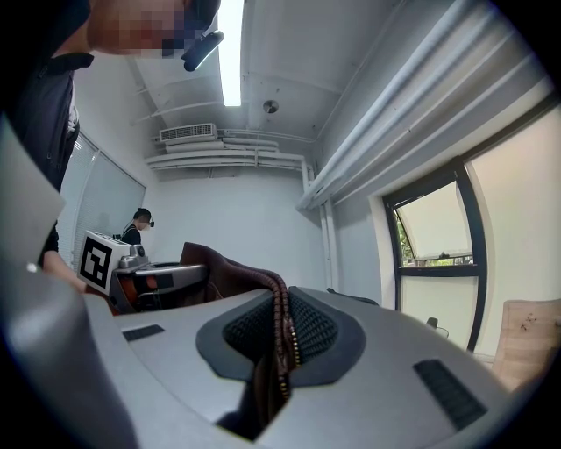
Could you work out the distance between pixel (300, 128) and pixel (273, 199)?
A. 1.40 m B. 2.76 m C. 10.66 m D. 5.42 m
A.
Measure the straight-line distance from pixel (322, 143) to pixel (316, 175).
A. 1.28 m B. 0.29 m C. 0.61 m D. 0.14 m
C.
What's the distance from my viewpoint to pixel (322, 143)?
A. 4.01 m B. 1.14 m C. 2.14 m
C.
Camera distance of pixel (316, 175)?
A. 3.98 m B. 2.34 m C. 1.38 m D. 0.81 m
B.
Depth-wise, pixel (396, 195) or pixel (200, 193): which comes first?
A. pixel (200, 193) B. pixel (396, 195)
B.
